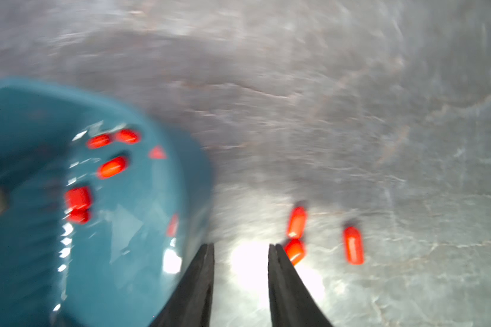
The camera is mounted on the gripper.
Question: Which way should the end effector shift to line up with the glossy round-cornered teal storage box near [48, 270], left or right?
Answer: left

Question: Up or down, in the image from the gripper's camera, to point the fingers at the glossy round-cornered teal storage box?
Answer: down

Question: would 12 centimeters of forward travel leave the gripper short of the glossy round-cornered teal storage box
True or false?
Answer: false

